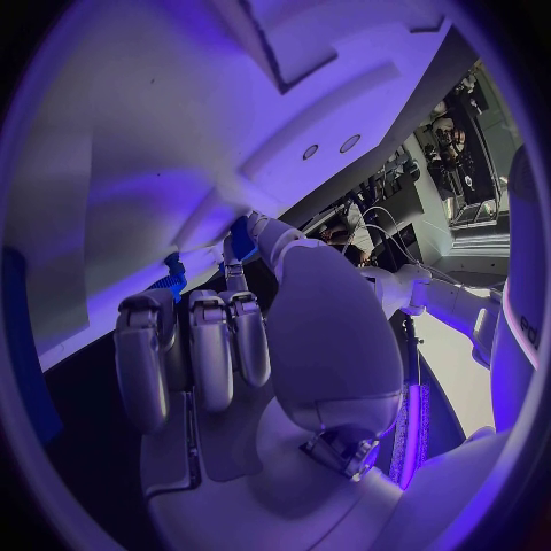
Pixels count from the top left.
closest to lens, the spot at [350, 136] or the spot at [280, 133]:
The spot at [280, 133]
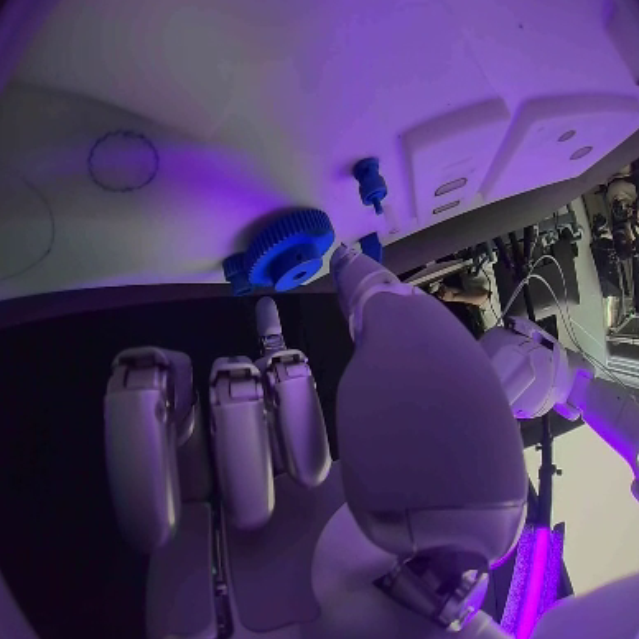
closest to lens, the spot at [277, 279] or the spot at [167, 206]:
The spot at [167, 206]
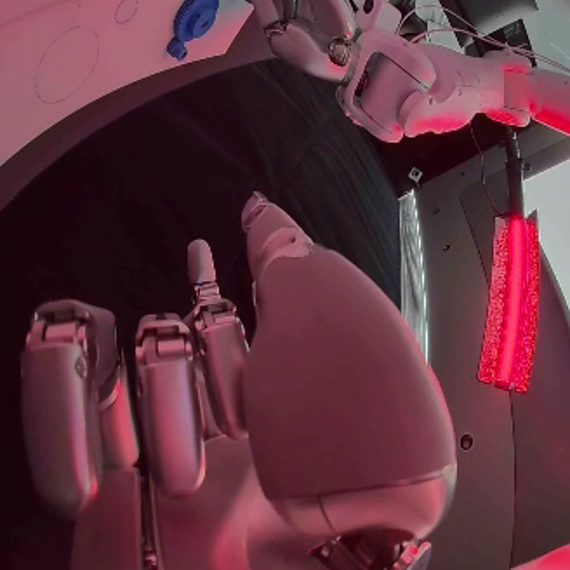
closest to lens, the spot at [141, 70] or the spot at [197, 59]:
The spot at [141, 70]
